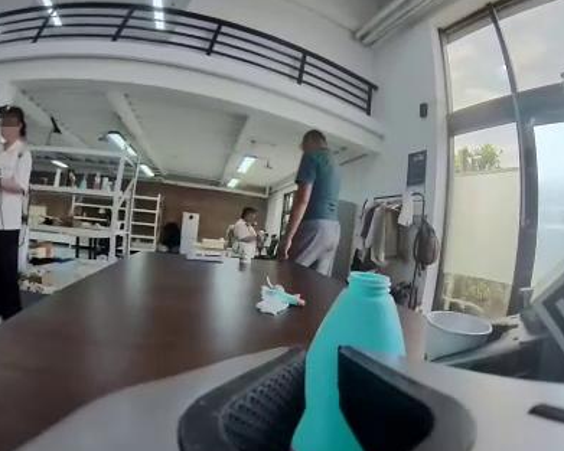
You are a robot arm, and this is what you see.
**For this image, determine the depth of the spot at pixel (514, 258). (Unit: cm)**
142.0

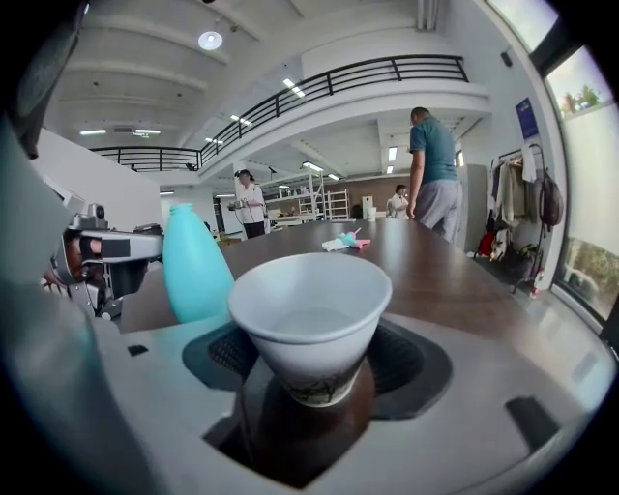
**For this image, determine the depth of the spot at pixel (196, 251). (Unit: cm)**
12.3

